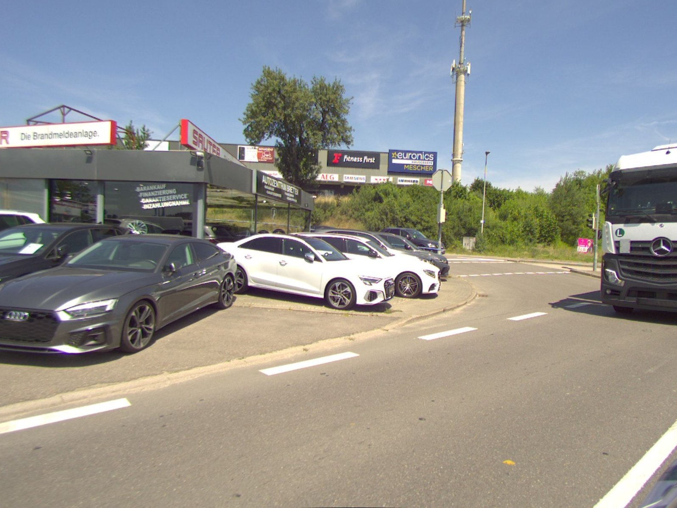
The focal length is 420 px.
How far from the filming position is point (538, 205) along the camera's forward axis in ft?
138

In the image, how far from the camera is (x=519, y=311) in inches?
393

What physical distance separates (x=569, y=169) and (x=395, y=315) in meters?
48.9

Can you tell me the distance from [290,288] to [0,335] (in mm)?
5185

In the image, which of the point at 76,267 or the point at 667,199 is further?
the point at 667,199

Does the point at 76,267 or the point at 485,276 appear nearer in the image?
the point at 76,267

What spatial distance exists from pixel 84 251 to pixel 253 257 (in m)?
3.59

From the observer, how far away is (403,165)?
5914 centimetres

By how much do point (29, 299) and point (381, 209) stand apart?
108ft

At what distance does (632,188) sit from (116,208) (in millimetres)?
22762

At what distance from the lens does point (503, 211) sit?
45.6 m

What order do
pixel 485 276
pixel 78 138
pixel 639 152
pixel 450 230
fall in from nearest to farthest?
pixel 639 152
pixel 78 138
pixel 485 276
pixel 450 230

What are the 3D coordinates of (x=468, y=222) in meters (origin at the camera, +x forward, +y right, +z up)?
(38.11, 11.99, 2.75)

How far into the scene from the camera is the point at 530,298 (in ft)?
41.4

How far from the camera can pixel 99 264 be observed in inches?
255

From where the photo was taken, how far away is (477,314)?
9561 millimetres

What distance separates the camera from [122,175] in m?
11.1

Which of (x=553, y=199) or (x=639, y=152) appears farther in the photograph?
(x=553, y=199)

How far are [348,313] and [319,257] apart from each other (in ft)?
4.50

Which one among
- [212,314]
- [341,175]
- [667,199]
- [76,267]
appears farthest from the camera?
[341,175]

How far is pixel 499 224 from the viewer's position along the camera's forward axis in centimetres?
3863

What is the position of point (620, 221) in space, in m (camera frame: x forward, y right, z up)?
(9.15, 6.31, 0.70)

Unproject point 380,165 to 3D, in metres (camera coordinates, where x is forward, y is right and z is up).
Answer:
(59.35, 6.00, 12.09)
